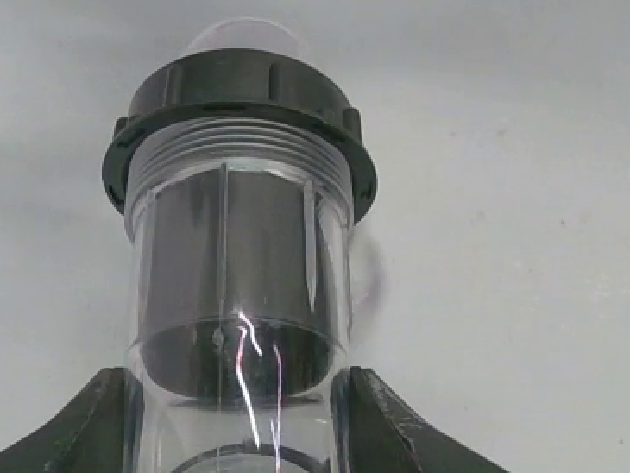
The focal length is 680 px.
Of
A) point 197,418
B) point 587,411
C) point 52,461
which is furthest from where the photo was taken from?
point 587,411

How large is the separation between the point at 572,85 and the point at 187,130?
0.228 meters

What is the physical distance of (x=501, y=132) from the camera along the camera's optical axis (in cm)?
31.7

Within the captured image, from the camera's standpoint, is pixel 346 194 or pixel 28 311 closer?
pixel 346 194

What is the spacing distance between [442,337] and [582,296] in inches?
2.27

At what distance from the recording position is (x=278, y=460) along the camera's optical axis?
11.3 centimetres

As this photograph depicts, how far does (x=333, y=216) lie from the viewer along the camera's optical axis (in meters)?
0.152

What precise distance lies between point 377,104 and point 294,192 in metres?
0.202

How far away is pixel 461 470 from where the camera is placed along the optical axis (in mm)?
92

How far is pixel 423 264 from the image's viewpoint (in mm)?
300

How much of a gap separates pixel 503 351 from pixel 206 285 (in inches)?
7.24

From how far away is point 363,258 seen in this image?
0.307 m

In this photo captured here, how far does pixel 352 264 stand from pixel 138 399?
0.190 metres

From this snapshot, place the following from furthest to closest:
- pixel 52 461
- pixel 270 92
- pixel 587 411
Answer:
1. pixel 587 411
2. pixel 270 92
3. pixel 52 461

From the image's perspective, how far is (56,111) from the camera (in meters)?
0.377

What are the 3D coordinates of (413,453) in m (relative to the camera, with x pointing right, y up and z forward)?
(0.015, -0.032, 0.099)

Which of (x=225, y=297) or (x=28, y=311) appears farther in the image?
(x=28, y=311)

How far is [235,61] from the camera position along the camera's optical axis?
0.501 ft

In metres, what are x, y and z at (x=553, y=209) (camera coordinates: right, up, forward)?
(0.101, 0.011, 0.299)

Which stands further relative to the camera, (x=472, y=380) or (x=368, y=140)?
(x=368, y=140)

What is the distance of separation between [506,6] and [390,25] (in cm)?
5.4

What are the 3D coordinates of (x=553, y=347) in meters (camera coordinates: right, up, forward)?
(0.096, -0.045, 0.277)

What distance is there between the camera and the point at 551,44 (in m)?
0.329
